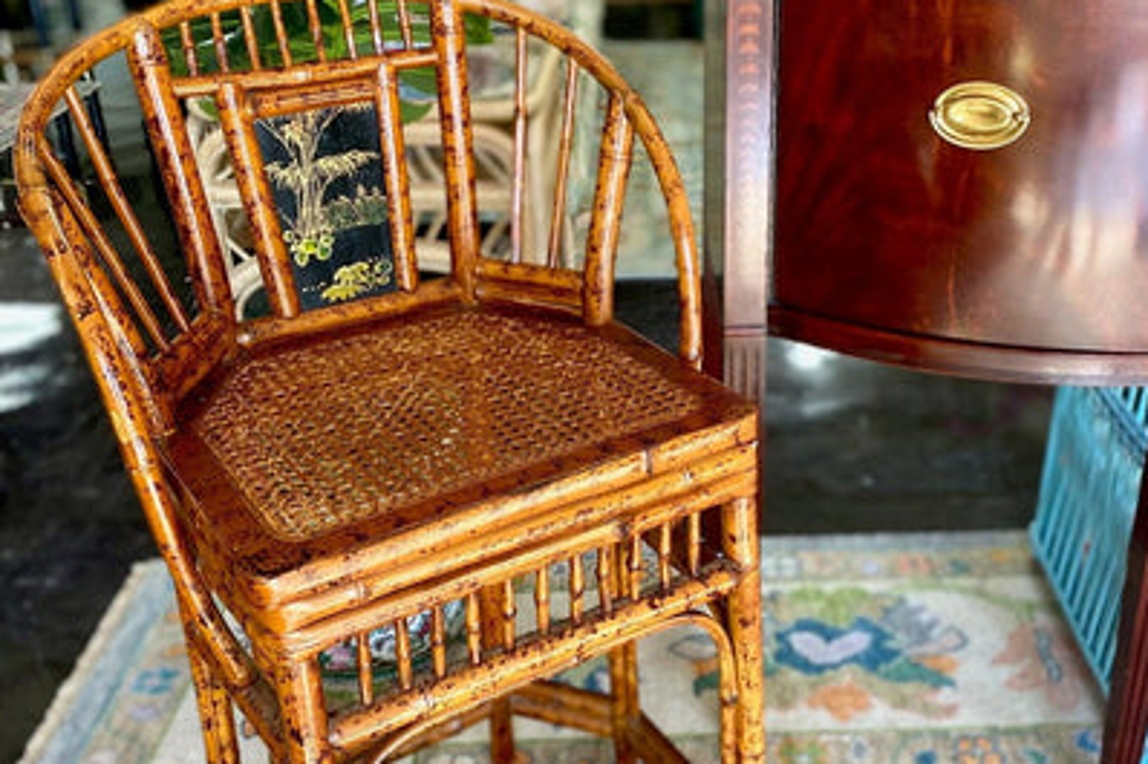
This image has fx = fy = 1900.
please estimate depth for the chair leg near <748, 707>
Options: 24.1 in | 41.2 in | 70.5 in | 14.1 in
70.5 in
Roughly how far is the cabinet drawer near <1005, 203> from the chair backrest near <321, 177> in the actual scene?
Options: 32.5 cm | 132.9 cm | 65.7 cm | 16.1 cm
65.7 cm
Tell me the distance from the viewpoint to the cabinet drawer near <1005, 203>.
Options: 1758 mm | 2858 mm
1758 mm
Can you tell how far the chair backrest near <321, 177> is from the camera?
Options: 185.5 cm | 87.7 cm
185.5 cm
